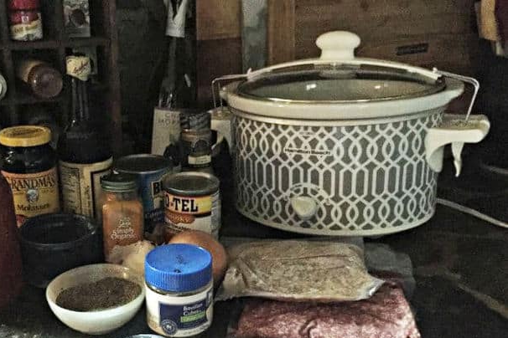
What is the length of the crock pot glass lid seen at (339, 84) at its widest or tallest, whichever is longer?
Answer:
That's around 0.26 m.
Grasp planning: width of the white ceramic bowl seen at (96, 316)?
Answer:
0.10 m or so.
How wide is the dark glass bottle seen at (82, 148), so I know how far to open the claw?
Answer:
0.06 m
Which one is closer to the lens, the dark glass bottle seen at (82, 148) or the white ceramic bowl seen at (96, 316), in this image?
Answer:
It looks like the white ceramic bowl is nearer.
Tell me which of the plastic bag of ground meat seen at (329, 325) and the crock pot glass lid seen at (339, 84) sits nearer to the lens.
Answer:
I'd say the plastic bag of ground meat.
